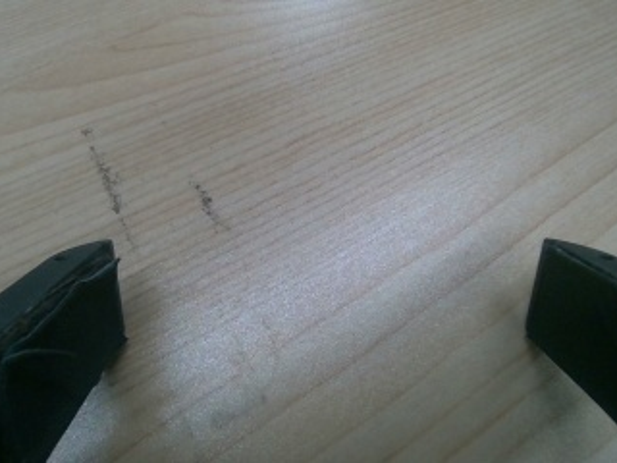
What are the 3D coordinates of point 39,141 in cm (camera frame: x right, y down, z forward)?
(-7.7, -2.6, 11.4)

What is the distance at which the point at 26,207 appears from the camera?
0.106m

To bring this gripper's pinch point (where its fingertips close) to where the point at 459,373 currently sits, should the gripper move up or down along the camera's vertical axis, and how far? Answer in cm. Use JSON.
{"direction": "down", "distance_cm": 2.4}

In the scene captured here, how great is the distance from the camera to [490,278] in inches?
4.16

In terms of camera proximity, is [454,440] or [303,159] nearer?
[454,440]

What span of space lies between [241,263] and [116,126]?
0.185ft

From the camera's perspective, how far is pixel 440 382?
0.313 feet

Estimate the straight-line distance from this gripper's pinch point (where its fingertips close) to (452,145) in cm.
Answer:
5.0

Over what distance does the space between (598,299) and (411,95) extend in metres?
0.077

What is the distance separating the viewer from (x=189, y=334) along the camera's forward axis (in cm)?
9.6

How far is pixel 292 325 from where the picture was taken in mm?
98

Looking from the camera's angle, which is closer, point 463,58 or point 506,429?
point 506,429

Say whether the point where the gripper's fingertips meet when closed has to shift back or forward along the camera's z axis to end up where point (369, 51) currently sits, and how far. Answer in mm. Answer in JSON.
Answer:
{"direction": "forward", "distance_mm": 19}

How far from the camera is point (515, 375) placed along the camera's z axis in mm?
97

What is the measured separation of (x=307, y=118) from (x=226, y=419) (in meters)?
0.082

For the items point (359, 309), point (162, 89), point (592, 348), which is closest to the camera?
point (592, 348)

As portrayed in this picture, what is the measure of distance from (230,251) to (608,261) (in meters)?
0.077

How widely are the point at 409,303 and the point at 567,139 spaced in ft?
0.227

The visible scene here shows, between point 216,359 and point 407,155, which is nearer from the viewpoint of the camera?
point 216,359

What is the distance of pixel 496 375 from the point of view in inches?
3.81

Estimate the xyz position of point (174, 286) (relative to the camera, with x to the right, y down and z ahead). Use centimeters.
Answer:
(-3.3, 1.3, 10.0)

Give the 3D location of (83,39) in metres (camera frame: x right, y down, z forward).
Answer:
(-0.073, -0.062, 0.130)

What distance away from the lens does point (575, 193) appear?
11.7 centimetres

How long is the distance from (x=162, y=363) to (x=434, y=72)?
113 mm

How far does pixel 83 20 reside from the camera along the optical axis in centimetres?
13.3

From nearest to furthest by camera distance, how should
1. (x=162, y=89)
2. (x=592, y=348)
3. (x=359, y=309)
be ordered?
(x=592, y=348)
(x=359, y=309)
(x=162, y=89)

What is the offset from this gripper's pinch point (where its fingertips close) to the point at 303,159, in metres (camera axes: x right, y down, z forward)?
(-0.003, -0.028, 0.002)
